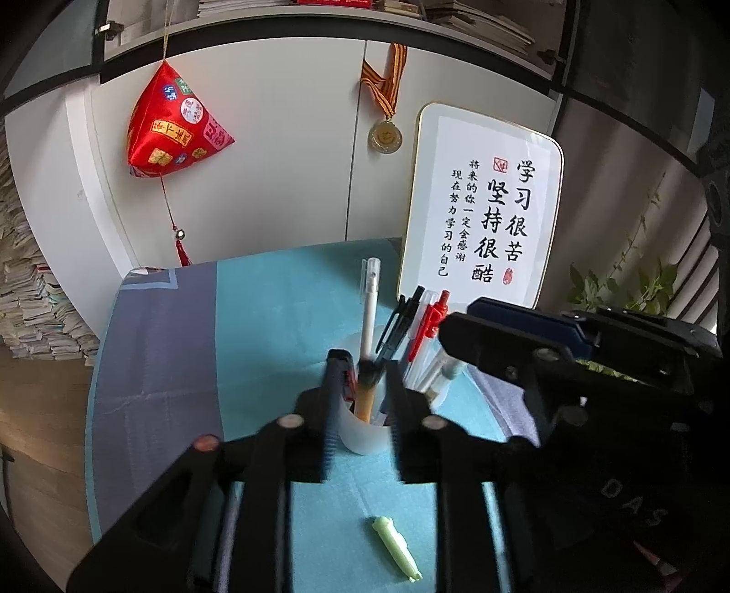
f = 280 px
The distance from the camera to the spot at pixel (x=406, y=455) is 7 cm.
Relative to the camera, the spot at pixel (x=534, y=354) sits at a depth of 7 cm.
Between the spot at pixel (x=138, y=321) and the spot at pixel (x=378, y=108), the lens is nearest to the spot at pixel (x=138, y=321).
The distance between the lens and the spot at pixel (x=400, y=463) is 7 cm.
